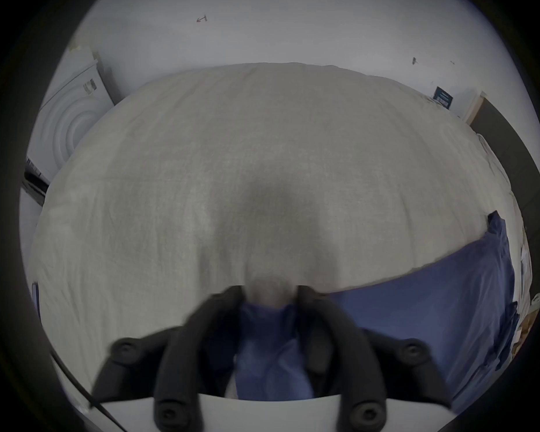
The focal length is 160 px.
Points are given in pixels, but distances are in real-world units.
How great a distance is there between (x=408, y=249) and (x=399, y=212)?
4.0 centimetres

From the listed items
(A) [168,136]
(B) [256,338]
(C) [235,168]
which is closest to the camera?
(B) [256,338]

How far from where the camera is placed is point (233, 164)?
167mm

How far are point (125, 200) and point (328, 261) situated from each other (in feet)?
0.760

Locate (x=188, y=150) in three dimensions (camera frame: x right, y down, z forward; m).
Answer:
(-0.103, -0.082, 0.181)

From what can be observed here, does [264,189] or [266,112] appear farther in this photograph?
[266,112]

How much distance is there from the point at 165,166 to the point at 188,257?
0.404ft

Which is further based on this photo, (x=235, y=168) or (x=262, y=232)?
(x=235, y=168)

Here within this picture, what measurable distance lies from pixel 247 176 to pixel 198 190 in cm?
5.1

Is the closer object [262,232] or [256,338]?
[256,338]

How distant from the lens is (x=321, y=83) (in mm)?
304

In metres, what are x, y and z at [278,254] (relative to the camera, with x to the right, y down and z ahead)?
(0.007, 0.030, 0.125)

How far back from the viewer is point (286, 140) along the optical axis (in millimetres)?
184

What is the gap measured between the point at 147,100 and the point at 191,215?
0.491 m

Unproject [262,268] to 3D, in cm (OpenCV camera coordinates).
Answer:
(-0.6, 4.0, 12.0)

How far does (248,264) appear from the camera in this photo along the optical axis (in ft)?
0.400

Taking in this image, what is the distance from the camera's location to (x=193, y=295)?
0.110 metres

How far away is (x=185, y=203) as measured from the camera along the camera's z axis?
5.76 inches

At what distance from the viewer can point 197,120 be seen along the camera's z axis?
217 mm

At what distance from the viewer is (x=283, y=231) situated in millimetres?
133

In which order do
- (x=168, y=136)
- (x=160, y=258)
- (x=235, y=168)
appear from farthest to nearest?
(x=168, y=136)
(x=235, y=168)
(x=160, y=258)

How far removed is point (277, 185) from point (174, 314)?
0.146 m

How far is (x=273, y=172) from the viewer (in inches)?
6.30
